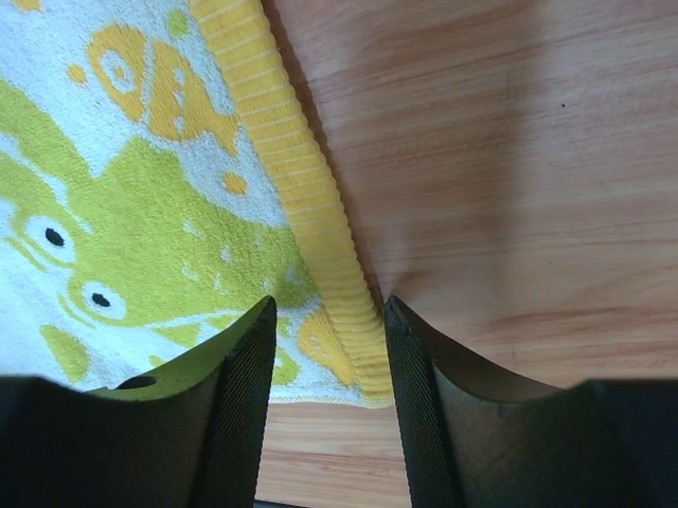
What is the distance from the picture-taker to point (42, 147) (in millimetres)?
146

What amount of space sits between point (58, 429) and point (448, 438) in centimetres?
5.7

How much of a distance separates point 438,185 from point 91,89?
11.0 centimetres

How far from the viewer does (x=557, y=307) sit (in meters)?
0.131

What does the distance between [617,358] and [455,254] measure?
67 millimetres

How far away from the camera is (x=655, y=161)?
0.099 meters

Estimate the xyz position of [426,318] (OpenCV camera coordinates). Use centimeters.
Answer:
(3.3, 2.4, 14.8)

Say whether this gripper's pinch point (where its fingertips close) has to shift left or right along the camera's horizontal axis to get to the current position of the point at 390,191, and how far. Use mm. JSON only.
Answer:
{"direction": "right", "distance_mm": 18}

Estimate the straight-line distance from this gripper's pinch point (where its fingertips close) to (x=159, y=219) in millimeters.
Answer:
71

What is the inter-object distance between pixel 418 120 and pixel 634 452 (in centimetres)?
9.2

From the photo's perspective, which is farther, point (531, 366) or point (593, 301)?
point (531, 366)

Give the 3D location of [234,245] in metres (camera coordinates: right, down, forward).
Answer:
(-0.036, -0.003, 0.148)

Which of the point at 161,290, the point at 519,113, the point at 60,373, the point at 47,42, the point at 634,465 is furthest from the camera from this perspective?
the point at 60,373

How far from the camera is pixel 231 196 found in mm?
136

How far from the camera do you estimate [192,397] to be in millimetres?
65

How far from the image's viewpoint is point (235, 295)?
0.164 meters

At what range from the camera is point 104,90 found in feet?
0.411

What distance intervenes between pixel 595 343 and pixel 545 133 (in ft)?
0.251

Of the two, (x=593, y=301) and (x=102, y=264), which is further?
(x=102, y=264)

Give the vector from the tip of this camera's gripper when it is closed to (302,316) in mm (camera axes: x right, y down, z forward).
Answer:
(-11, 5, 11)

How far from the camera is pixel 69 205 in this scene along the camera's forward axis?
6.29 inches

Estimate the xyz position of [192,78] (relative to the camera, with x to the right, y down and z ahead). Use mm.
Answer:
(-40, -49, 116)

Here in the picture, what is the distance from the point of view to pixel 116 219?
15.6cm

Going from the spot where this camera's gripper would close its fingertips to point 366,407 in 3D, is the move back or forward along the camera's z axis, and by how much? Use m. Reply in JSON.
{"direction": "forward", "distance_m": 0.031}

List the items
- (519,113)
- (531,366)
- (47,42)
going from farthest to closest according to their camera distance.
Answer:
(531,366)
(47,42)
(519,113)

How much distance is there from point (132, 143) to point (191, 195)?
24 mm

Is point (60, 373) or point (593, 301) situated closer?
point (593, 301)
